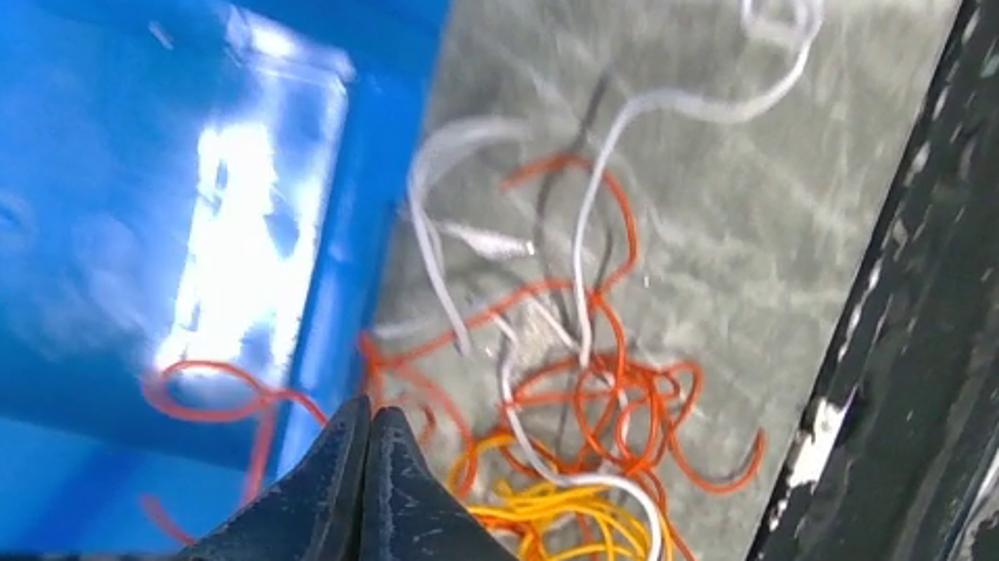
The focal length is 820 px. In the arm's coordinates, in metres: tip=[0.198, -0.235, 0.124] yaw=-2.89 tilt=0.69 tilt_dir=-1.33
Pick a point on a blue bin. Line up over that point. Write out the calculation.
Blue bin: at (88, 80)
Where the gripper would land: (390, 317)
Gap right in the picture ≈ -0.087 m
Gap up in the picture ≈ 0.071 m
Picture right, in the arm's axes = (cos(yaw), sin(yaw)) = (cos(-2.89), sin(-2.89)) = (-0.969, -0.249)
Picture up, in the arm's axes = (-sin(yaw), cos(yaw)) = (0.249, -0.969)
Move = gap right × picture right + gap up × picture up = -0.087 × (-0.969, -0.249) + 0.071 × (0.249, -0.969) = (0.102, -0.047) m
Target = tip + move = (0.198, -0.235) + (0.102, -0.047) = (0.300, -0.282) m
Length of the move = √(0.102² + (-0.047)²) = 0.112 m
Lined up already (within 0.02 m)? 0.112 ≥ 0.02, so no
